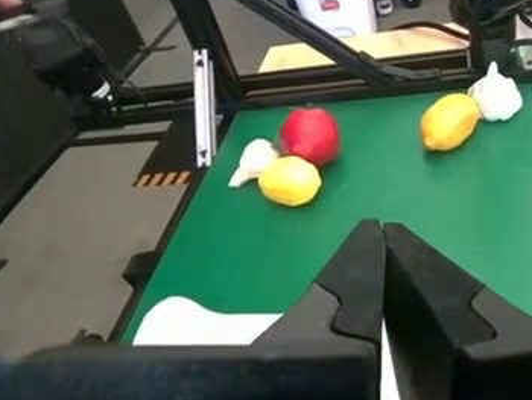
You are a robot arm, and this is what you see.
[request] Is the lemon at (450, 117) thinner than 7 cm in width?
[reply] yep
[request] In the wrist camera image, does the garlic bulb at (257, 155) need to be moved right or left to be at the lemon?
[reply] right
